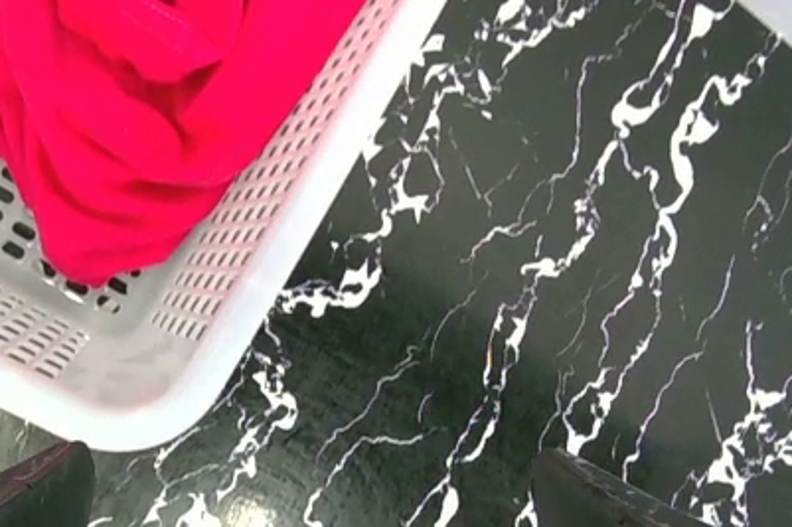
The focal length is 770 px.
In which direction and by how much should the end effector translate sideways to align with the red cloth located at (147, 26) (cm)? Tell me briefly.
It's 6.4 centimetres left.
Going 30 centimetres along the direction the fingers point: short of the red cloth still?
No
